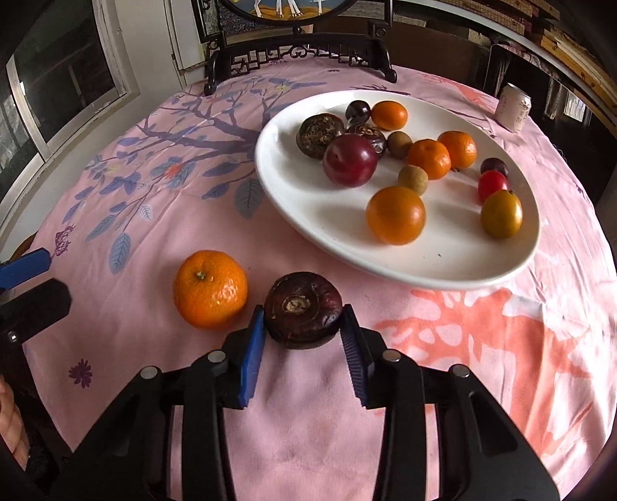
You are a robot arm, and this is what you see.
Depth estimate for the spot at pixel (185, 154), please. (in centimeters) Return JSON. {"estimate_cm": 23.8}
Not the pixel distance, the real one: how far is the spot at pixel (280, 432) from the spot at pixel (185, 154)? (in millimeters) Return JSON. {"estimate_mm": 283}
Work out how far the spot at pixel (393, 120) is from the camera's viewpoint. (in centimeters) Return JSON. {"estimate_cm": 20.6}
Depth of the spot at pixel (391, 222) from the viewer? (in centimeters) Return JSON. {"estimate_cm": 12.7}
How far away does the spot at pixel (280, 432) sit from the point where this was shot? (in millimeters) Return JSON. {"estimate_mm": 96}
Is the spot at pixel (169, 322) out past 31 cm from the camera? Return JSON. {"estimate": false}
